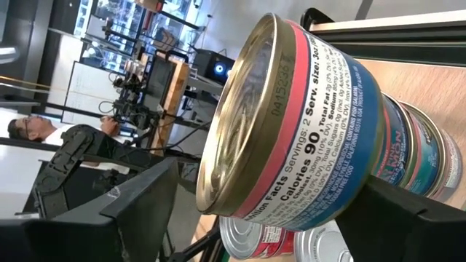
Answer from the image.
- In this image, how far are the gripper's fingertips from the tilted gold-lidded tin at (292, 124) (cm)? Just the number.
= 4.7
